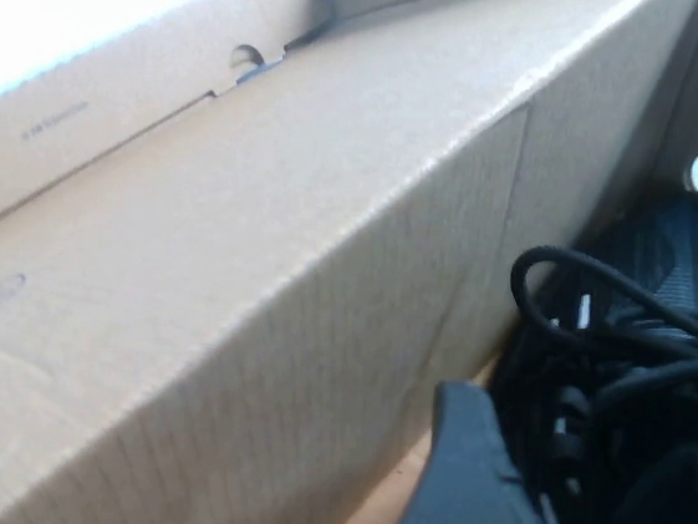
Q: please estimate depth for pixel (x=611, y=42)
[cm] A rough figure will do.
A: 22 cm.
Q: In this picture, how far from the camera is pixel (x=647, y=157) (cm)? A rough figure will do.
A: 31 cm.
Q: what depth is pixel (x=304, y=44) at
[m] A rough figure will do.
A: 0.38 m.
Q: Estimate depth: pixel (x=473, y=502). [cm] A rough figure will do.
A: 7 cm.
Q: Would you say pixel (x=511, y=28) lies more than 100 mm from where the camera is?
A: Yes.
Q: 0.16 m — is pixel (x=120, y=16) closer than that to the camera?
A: No.
